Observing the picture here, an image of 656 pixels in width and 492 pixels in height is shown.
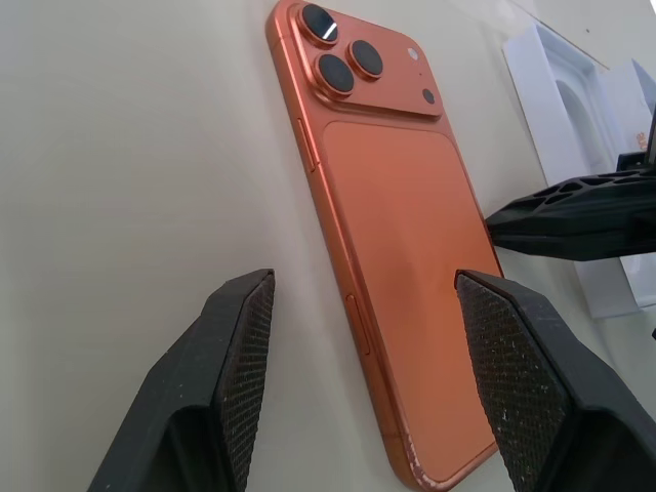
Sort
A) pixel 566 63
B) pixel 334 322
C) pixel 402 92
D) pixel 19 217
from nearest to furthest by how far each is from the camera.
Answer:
pixel 19 217 < pixel 334 322 < pixel 402 92 < pixel 566 63

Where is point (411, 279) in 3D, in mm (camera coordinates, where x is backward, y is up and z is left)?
(-126, -10, -26)

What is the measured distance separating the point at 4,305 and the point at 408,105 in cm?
13.6

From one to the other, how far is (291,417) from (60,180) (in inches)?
2.91

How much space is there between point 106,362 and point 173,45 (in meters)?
0.086

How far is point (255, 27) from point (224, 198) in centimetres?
6.5

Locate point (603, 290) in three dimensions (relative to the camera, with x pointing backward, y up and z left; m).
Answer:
(-0.209, -0.022, -0.144)

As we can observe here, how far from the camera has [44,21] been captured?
0.093 meters

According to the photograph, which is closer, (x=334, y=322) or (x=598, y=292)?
(x=334, y=322)

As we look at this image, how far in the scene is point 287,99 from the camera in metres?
0.126

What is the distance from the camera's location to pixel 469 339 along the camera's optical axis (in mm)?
105

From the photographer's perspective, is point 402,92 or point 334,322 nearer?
point 334,322

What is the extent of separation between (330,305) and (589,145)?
256 mm

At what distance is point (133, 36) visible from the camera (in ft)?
0.346

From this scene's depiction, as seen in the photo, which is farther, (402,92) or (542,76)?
(542,76)

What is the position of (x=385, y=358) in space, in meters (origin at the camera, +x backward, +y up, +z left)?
(-0.111, -0.031, -0.016)

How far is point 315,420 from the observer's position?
0.099m

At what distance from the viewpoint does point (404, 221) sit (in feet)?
0.446

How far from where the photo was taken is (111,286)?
8.3 centimetres

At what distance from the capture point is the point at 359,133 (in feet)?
0.438

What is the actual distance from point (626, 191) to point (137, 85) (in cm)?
17.3

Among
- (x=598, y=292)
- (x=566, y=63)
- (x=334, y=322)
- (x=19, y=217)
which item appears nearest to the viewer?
(x=19, y=217)

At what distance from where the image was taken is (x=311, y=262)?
0.116 metres
